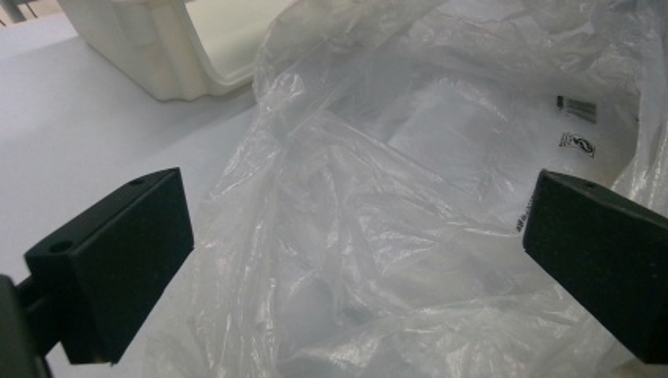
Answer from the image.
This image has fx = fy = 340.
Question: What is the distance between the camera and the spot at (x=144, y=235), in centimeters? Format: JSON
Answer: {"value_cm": 7.1}

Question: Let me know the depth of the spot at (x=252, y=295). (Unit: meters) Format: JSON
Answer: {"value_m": 0.155}

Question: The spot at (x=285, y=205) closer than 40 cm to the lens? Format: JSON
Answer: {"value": true}

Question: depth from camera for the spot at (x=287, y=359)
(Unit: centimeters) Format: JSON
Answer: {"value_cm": 13.3}

